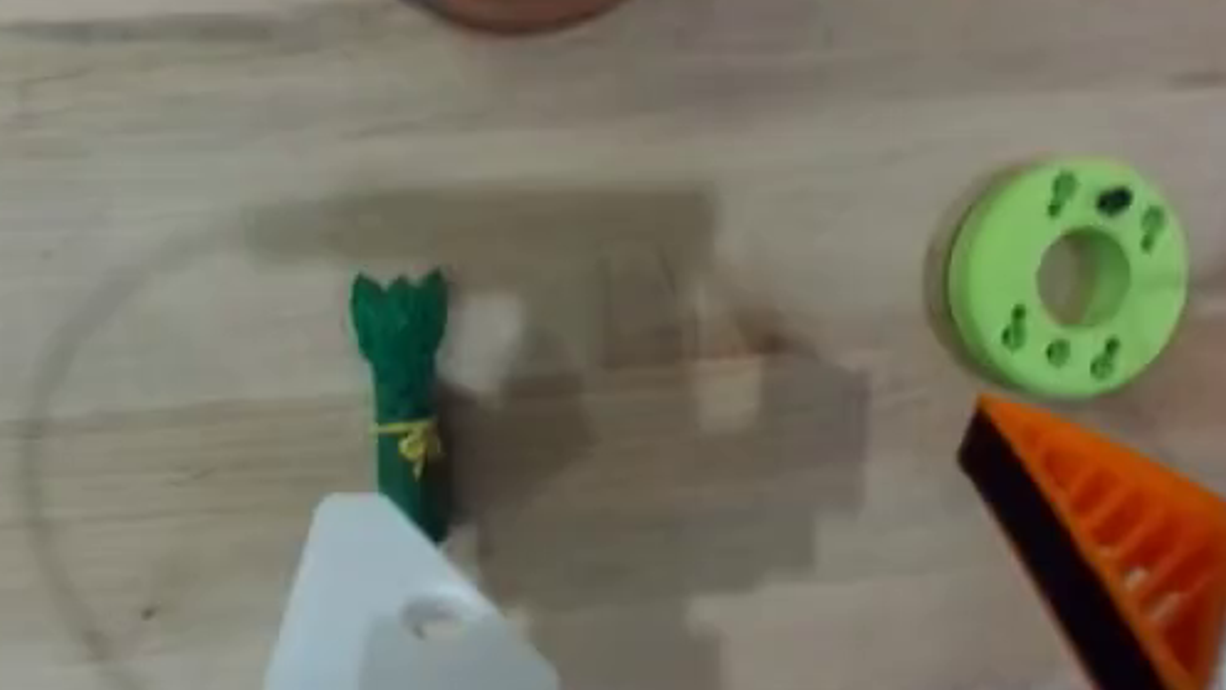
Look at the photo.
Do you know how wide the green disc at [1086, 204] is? Approx. 9.1 centimeters.
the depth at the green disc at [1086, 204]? Approx. 33.7 centimeters.
